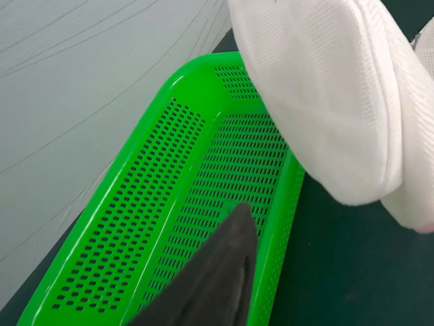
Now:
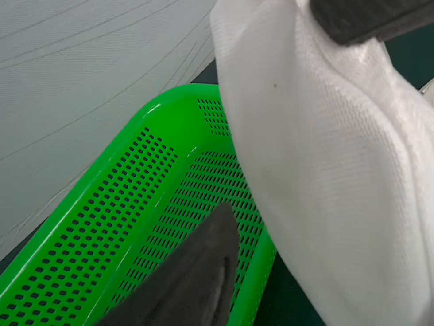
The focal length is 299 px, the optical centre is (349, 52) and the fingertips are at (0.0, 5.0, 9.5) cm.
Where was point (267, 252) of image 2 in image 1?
[291, 174]
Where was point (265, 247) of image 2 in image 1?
[288, 168]
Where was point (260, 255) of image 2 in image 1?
[284, 183]
